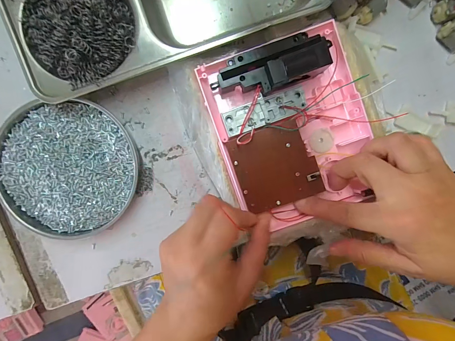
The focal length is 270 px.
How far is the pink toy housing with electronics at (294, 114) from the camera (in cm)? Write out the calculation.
Edges: (250, 50), (308, 220)
Physical size ≈ 16.6 cm
Size in the image = √((308 - 250)² + (220 - 50)²) = 180 px
Depth = focal length × physical size / size in the image = 270 × 16.6 / 180 = 24.9 cm
